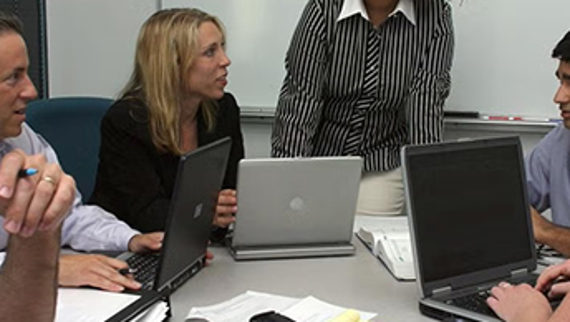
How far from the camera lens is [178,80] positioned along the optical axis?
261 centimetres

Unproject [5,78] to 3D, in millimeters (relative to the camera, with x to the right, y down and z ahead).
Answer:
(-636, -188, 1946)

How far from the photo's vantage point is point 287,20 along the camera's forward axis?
3.46 metres

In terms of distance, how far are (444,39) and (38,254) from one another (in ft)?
6.25

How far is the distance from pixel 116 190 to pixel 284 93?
79 centimetres

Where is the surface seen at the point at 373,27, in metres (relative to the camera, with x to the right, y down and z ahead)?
(0.31, -0.46, 2.93)

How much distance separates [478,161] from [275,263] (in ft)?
1.82

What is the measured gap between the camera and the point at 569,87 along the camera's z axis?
2.38 m

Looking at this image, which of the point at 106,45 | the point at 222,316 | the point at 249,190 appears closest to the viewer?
the point at 222,316

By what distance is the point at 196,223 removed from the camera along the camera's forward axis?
188 centimetres

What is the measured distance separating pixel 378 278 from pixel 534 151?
0.84 meters

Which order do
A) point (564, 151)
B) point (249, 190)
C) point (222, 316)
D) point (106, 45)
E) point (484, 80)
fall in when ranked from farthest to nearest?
point (106, 45) > point (484, 80) > point (564, 151) > point (249, 190) > point (222, 316)

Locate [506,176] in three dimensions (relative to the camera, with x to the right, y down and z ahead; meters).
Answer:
(0.49, 0.03, 1.87)

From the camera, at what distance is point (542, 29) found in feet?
10.1

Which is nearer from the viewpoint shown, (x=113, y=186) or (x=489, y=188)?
(x=489, y=188)

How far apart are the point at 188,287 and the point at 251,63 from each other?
71.6 inches

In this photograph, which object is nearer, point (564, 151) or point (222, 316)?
point (222, 316)

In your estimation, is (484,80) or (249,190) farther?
(484,80)

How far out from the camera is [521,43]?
3.10 metres

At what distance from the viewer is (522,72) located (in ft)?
10.2

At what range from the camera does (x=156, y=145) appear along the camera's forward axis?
2.48 metres

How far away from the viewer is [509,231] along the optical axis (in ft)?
6.13

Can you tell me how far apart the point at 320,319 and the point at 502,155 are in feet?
1.86
